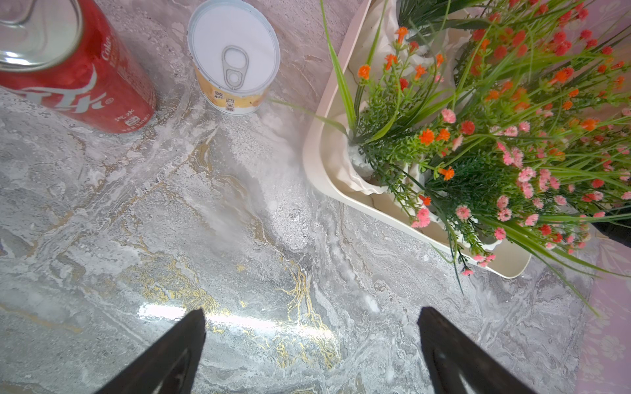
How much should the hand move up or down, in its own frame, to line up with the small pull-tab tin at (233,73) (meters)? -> 0.089 m up
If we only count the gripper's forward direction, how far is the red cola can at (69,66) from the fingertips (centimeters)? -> 6.7 cm
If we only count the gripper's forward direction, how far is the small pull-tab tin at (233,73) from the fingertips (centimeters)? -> 15.0 cm
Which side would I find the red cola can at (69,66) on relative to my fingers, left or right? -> left
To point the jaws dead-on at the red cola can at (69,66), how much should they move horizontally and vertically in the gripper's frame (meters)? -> 0.125 m to the left, 0.091 m up
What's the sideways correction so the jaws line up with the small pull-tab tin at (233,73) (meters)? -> 0.068 m to the left
